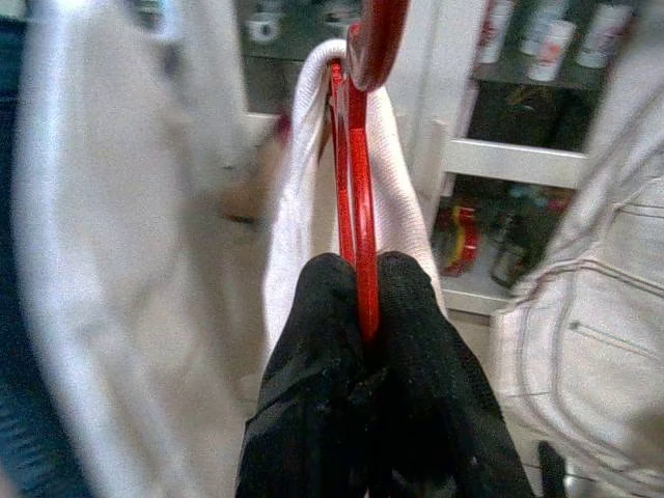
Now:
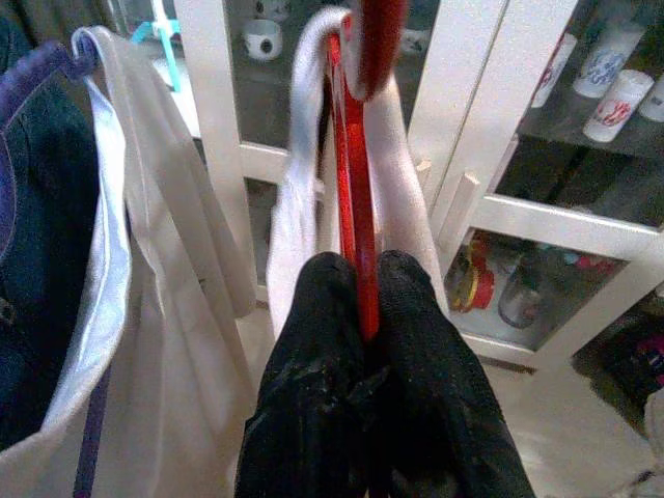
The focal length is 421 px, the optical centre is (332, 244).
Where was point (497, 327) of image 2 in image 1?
[487, 287]
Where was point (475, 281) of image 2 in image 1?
[461, 240]
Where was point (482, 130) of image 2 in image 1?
[443, 75]
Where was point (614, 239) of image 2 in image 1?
[568, 169]
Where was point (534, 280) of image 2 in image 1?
[513, 232]
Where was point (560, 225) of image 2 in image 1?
[521, 161]
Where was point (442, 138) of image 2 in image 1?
[411, 86]
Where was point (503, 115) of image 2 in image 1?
[457, 61]
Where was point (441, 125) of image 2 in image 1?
[409, 74]
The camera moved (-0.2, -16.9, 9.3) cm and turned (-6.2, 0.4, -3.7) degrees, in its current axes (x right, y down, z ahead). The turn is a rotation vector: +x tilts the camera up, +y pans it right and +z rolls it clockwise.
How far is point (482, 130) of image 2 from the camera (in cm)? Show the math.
Match in image 1: (443, 75)
Lens distortion: small
With the camera's turn undone = (443, 75) rotated by (6.2, -0.4, 3.7) degrees = (458, 28)
Parallax in y = 28 − 130 = -102 px
Pixels from centre = 28 − 244 = -216 px
Depth = (focal length × move down − pixels from centre × move ahead) ÷ parallax = (421 × (-16.9) − (-216) × 9.3) ÷ (-102) = (-7114.9 − (-2008.8)) ÷ (-102) = -5106.1 ÷ (-102) = 50.1 cm
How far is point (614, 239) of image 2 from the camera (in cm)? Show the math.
Match in image 1: (568, 169)
Lens distortion: small
With the camera's turn undone = (568, 169) rotated by (6.2, -0.4, 3.7) degrees = (576, 137)
Parallax in y = 137 − 239 = -102 px
Pixels from centre = 137 − 244 = -107 px
Depth = (focal length × move down − pixels from centre × move ahead) ÷ parallax = (421 × (-16.9) − (-107) × 9.3) ÷ (-102) = (-7114.9 − (-995.1)) ÷ (-102) = -6119.8 ÷ (-102) = 60.0 cm
